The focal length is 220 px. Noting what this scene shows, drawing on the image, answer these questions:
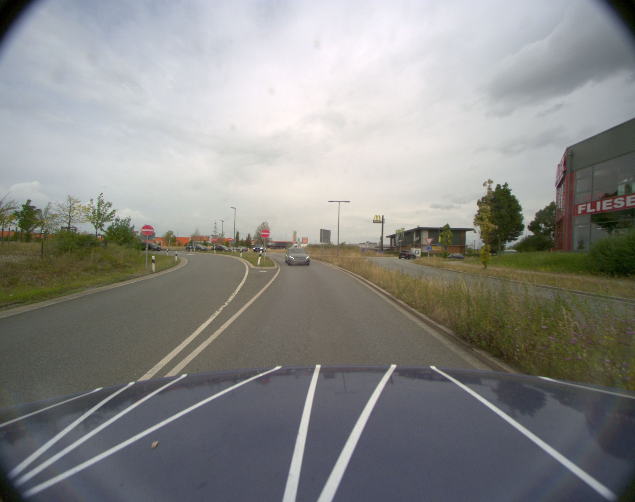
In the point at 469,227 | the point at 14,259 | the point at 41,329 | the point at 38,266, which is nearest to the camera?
the point at 41,329

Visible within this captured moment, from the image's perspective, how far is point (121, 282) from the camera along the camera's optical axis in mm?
11108

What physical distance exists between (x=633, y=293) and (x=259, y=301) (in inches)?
520

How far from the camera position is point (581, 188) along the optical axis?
22615 millimetres

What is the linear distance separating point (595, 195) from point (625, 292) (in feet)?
67.6

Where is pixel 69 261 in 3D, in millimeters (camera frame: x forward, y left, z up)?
(13422, 14999, -474)

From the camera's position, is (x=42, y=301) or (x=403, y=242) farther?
(x=403, y=242)

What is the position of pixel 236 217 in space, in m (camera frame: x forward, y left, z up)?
(34.41, 12.76, 5.51)

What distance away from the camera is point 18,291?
9.27 meters

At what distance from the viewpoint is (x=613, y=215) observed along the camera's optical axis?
22.3 metres

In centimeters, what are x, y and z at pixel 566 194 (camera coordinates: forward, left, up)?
(2299, -2549, 604)

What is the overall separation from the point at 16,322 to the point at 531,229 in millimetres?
51613

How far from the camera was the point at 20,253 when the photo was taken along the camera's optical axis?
13.7 meters

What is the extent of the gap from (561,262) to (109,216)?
4445 centimetres

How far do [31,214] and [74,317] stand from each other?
42.1 meters

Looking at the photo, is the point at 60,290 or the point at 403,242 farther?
the point at 403,242

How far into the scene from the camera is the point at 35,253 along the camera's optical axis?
13.9 m

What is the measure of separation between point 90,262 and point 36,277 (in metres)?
3.35

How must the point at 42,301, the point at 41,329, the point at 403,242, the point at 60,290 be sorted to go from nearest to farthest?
the point at 41,329, the point at 42,301, the point at 60,290, the point at 403,242

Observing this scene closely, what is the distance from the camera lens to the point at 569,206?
22570 mm

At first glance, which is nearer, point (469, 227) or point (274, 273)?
point (274, 273)

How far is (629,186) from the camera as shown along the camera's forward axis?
18.5 meters

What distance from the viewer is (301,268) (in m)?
17.3
